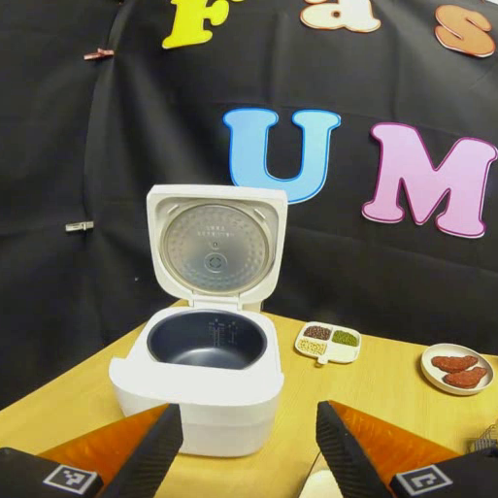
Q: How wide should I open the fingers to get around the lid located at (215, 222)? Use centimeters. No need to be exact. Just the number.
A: 23
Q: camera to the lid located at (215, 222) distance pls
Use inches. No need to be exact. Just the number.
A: 20
